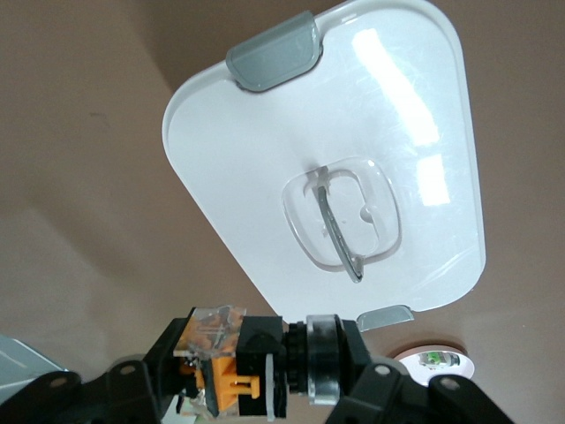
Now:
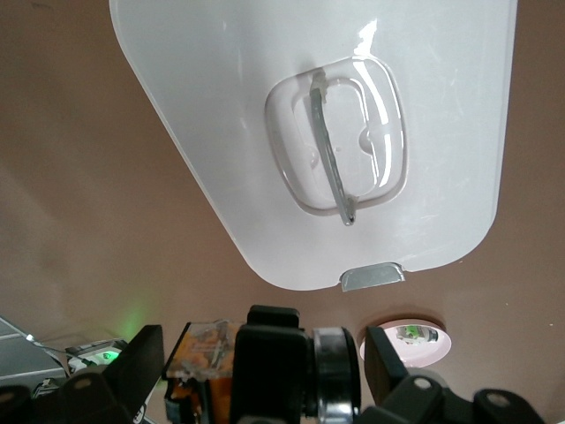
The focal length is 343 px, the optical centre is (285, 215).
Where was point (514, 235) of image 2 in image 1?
[519, 263]
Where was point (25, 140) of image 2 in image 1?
[81, 213]
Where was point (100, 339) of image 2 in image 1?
hidden
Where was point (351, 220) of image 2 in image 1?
[359, 277]
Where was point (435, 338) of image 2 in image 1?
[457, 363]
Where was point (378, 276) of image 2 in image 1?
[390, 317]
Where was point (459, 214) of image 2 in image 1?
[453, 263]
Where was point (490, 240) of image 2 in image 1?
[497, 269]
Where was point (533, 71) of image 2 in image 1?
[511, 128]
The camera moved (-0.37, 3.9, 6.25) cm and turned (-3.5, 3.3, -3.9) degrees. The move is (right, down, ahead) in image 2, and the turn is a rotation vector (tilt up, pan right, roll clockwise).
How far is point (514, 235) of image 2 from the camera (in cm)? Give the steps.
In image 1: (519, 263)
Lens distortion: small
With the camera's turn undone = (519, 263) rotated by (3.5, -3.3, 3.9) degrees = (487, 255)
Shift in x = 487 - 514 = -27 px
Pixels from centre = 487 - 285 = 202 px
Depth = (focal length * move right - pixels from centre * move ahead) / shift = (343 * (-0.37) - 202 * 6.25) / (-27) = (-126.91 - 1262.5) / (-27) = -1389.41 / (-27) = 51.5 cm
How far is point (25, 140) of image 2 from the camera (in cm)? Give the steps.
In image 1: (81, 213)
Lens distortion: small
With the camera's turn undone = (81, 213) rotated by (3.5, -3.3, 3.9) degrees = (54, 176)
Shift in y = 176 - 140 = 36 px
Pixels from centre = 176 - 215 = -39 px
Depth = (focal length * move down - pixels from centre * move ahead) / shift = (343 * 3.9 - (-39) * 6.25) / 36 = (1337.7 - (-243.75)) / 36 = 1581.45 / 36 = 43.9 cm
